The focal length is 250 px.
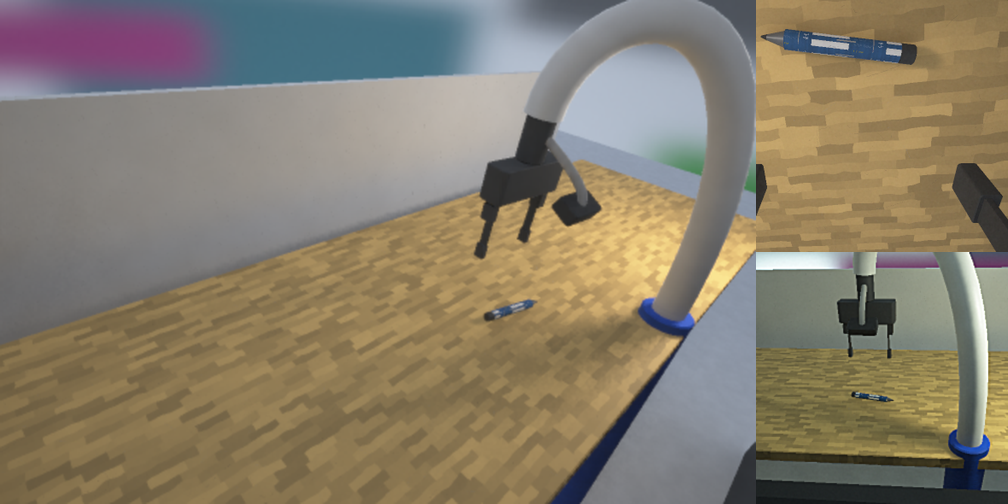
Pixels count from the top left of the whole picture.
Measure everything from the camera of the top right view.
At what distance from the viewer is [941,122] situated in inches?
10.26

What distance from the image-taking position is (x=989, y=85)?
0.814 feet

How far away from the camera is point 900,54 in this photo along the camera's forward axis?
20.6cm

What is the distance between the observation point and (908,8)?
0.677 feet

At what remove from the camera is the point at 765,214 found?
0.963 ft

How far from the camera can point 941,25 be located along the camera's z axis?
0.22m

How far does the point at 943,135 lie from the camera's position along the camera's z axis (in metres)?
0.27
